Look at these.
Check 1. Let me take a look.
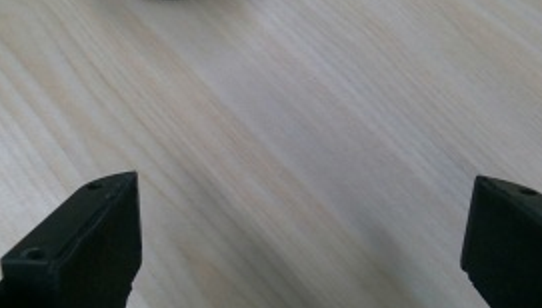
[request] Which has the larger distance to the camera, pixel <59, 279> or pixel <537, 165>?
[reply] pixel <537, 165>
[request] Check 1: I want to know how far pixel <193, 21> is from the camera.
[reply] roughly 14.7 centimeters
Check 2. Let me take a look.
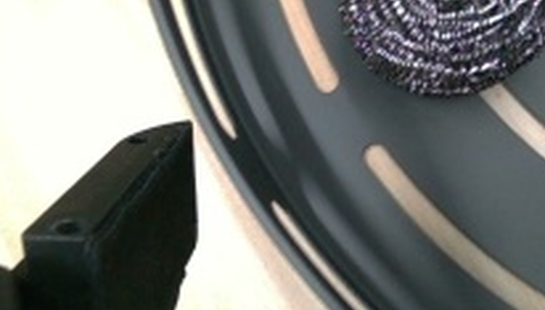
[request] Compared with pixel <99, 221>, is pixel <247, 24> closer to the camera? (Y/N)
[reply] N
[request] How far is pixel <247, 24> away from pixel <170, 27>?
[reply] roughly 2.4 centimeters
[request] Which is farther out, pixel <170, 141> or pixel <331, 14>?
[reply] pixel <331, 14>
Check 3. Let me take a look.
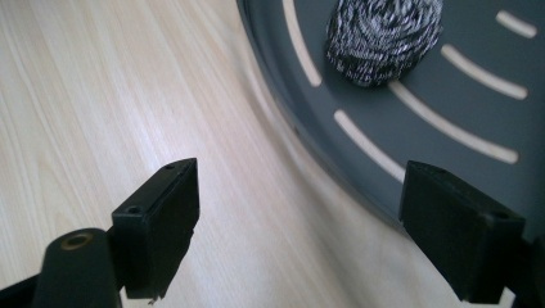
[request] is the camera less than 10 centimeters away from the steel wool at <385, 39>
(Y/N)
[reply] N
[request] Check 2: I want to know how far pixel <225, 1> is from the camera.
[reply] roughly 18.3 centimeters
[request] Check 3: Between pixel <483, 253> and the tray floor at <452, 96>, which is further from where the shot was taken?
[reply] the tray floor at <452, 96>
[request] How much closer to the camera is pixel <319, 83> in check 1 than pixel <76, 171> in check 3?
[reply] 5.1 centimeters
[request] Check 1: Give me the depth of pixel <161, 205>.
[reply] roughly 13.2 centimeters
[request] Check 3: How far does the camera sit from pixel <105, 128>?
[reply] roughly 19.5 centimeters
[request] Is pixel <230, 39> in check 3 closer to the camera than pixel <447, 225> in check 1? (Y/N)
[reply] N
